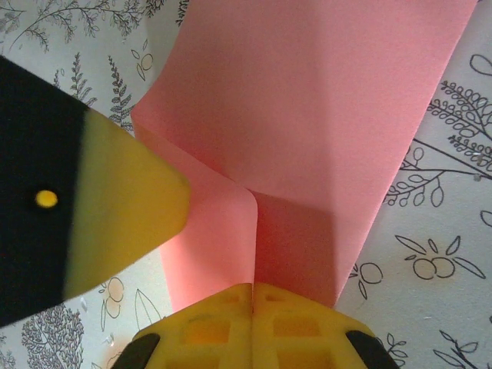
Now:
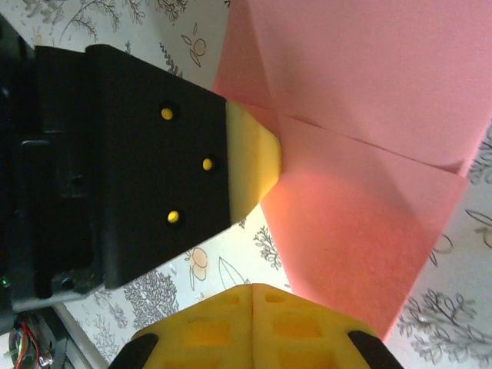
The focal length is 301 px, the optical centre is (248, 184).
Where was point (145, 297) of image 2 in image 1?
[46, 341]
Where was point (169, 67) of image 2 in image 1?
[114, 79]
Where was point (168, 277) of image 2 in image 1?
[77, 314]
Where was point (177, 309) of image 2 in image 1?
[80, 356]
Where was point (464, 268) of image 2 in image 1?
[395, 301]
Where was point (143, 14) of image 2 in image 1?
[97, 28]
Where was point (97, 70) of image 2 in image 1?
moved
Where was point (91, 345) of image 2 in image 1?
out of view
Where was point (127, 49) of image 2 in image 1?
[75, 61]
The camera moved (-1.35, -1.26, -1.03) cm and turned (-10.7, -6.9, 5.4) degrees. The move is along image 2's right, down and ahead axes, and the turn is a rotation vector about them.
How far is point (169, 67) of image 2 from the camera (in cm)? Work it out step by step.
Same point in image 1: (114, 79)
Lens distortion: small
With the camera's turn undone = (114, 79) rotated by (10.7, 6.9, -5.4) degrees = (134, 30)
Parallax in y = 30 − 67 = -37 px
Pixels from centre = 30 − 184 = -154 px
Depth = (focal length × move down − pixels from centre × move ahead) / parallax = (301 × (-1.26) − (-154) × (-1.03)) / (-37) = (-379.26 − 158.62) / (-37) = -537.88 / (-37) = 14.5 cm
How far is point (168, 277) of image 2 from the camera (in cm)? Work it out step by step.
Same point in image 1: (77, 314)
Lens distortion: small
With the camera's turn undone = (77, 314) rotated by (10.7, 6.9, -5.4) degrees = (139, 258)
Parallax in x = 139 − 168 = -29 px
Pixels from centre = 139 − 248 = -109 px
Depth = (focal length × move right − pixels from centre × move ahead) / parallax = (301 × (-1.35) − (-109) × (-1.03)) / (-29) = (-406.35 − 112.27) / (-29) = -518.62 / (-29) = 17.9 cm
